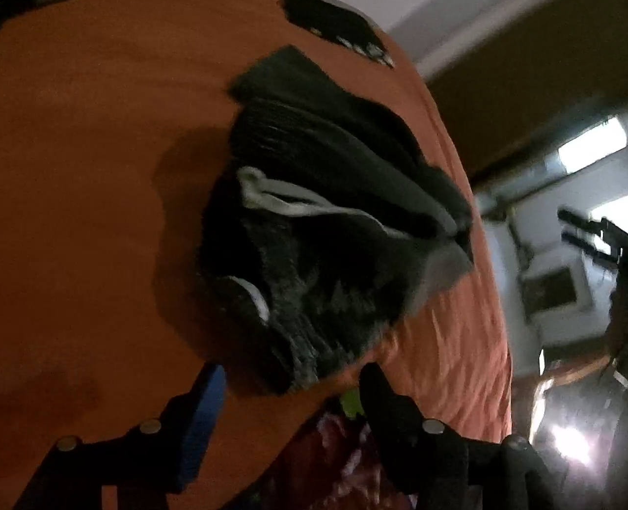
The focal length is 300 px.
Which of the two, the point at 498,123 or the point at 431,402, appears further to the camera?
the point at 498,123

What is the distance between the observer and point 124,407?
18.7 cm

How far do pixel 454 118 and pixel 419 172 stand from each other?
39.99 inches

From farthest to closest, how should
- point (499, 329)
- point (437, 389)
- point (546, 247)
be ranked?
point (546, 247)
point (499, 329)
point (437, 389)

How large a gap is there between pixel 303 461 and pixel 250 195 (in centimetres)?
22.8

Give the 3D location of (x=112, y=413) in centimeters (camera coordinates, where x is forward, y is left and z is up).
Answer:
(17.8, 16.3, -12.5)

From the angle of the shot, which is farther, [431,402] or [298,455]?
[431,402]

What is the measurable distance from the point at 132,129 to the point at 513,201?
6.639 ft

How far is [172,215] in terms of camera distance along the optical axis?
270mm

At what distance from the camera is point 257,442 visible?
21.8cm

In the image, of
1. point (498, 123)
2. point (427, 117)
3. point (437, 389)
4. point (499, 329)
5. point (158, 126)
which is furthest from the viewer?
point (498, 123)

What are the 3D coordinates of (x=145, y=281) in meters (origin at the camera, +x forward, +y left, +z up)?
(0.239, 0.150, -0.021)

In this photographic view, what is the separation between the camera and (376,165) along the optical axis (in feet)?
1.067

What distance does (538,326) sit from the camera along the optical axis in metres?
2.228

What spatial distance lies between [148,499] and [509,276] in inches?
103.01

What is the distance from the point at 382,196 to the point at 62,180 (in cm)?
33.7

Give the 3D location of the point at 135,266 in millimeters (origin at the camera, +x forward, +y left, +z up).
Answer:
(238, 159, -7)

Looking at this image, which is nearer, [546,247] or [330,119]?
[330,119]

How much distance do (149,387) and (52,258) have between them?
0.472ft

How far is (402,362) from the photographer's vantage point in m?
0.352

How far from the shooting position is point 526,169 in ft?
3.245

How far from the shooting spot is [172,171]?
286mm

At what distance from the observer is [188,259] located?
0.264 meters
